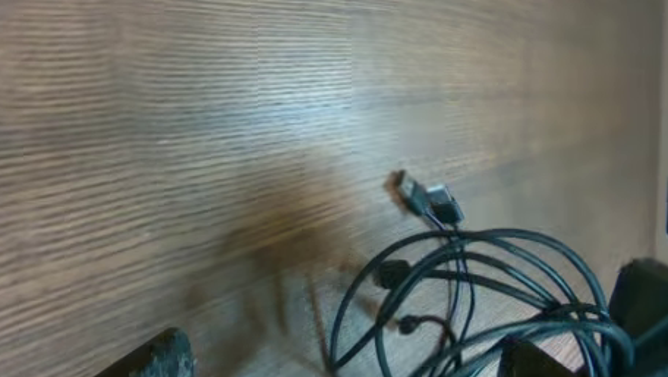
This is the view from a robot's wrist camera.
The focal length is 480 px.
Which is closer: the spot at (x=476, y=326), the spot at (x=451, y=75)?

The spot at (x=451, y=75).

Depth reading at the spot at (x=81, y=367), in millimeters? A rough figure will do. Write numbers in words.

One hundred fifty-eight millimetres.

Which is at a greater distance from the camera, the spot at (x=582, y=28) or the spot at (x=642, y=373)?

The spot at (x=582, y=28).

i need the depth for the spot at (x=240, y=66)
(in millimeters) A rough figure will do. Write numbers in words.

One hundred ninety-four millimetres.

